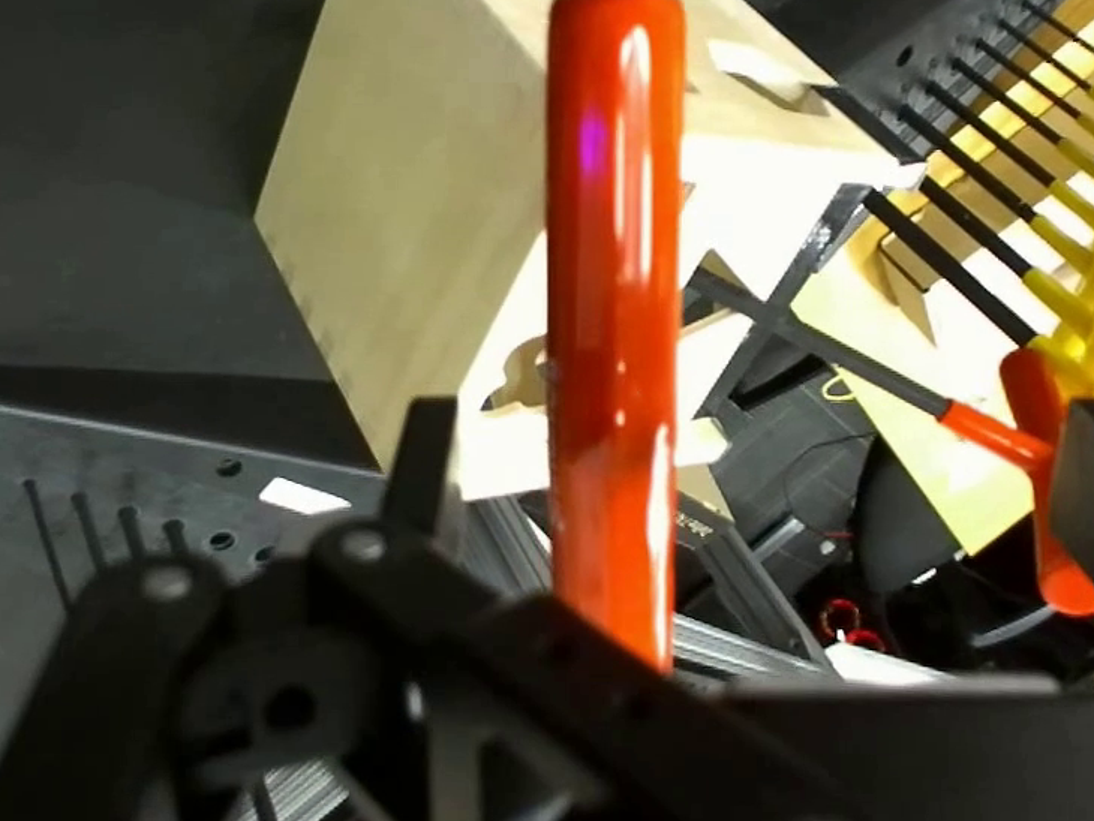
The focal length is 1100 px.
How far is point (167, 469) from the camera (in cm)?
44.6
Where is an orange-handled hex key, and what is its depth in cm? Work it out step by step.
Location: (616, 294)
Opposite edges: (547, 328), (677, 329)
Span in the image = √((677 - 547)² + (329 - 328)²) = 130 px
Actual span ≈ 1.9 cm
Depth = focal length × actual span / span in the image = 1100 × 1.9 / 130 = 16.1 cm
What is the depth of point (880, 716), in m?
0.092
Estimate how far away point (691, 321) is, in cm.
38.6
